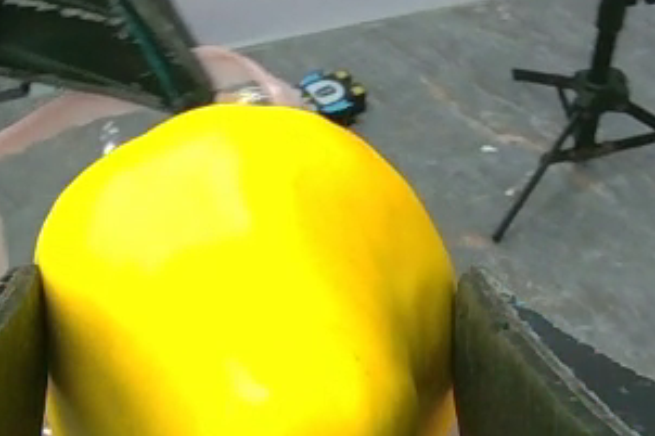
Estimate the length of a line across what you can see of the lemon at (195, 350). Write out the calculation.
Physical size ≈ 5.6 cm
Edge pixels: (53, 350), (450, 350)
Size in the image = 450 - 53 = 397 px
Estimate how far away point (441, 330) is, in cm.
13.6
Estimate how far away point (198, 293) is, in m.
0.12
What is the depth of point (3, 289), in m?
0.13
